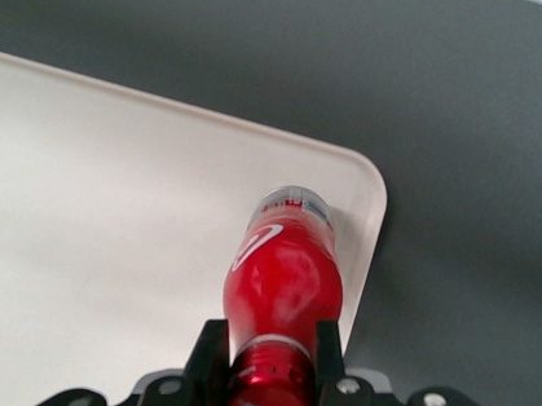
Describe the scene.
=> A red bottle with white lettering lies near the corner of a white tray, with its neck end between the black gripper fingers. The tray rests on a plain dark grey surface.
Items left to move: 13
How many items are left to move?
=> There are 13 items left to move.
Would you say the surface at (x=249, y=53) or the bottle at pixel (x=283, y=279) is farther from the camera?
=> the surface at (x=249, y=53)
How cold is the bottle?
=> Can't tell from a photo.
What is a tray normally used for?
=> Holding or carrying items.
